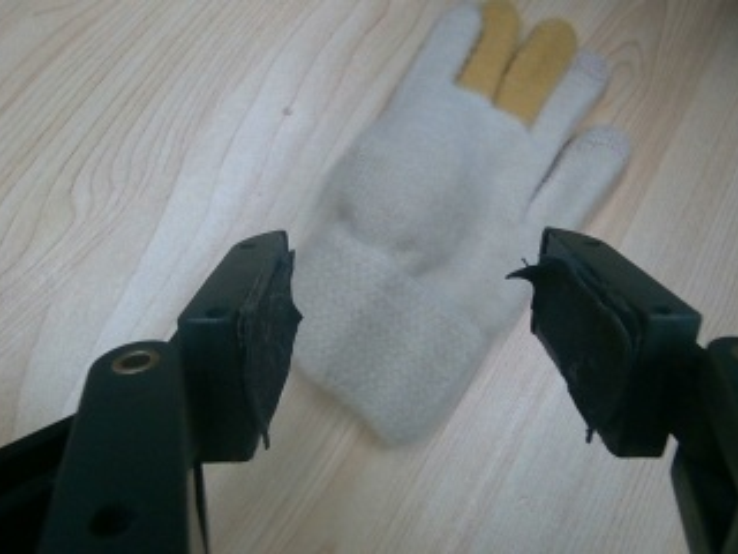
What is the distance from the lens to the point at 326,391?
182mm

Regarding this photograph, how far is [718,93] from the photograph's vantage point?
234mm

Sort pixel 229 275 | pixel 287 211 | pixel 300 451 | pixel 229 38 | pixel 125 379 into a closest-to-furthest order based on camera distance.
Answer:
1. pixel 125 379
2. pixel 229 275
3. pixel 300 451
4. pixel 287 211
5. pixel 229 38

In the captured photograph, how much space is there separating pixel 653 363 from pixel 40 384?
7.50 inches

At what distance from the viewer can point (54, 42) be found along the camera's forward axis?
0.719ft

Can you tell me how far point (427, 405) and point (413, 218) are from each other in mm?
65

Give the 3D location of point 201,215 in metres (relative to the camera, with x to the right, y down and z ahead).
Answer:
(-0.066, -0.024, 0.199)

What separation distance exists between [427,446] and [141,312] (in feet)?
0.38

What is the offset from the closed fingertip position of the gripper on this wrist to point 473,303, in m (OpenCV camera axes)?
(0.026, 0.003, 0.073)

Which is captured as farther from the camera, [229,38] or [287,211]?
[229,38]

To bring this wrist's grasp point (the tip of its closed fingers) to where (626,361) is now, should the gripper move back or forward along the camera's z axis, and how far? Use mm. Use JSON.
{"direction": "back", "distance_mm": 36}

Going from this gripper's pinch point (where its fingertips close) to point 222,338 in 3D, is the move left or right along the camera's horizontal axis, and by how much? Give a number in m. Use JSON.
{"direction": "left", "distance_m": 0.035}

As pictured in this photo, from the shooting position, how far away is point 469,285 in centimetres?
18.8

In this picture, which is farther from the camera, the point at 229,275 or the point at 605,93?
the point at 605,93

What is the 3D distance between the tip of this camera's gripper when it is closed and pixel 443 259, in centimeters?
7.6

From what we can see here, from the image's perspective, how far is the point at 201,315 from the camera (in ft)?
0.25

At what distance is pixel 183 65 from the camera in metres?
0.22

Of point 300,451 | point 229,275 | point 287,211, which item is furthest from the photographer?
point 287,211

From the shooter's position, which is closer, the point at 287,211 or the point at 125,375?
the point at 125,375

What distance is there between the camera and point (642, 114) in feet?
0.75

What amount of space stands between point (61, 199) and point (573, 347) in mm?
196

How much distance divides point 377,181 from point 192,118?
0.303 ft

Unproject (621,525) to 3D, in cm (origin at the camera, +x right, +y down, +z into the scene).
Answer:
(9.0, 8.9, 17.5)

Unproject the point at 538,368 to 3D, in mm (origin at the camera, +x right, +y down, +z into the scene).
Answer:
(65, 35, 190)

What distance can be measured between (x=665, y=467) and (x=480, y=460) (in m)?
0.07

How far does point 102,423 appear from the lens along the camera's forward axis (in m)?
0.06

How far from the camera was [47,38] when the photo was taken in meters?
0.22
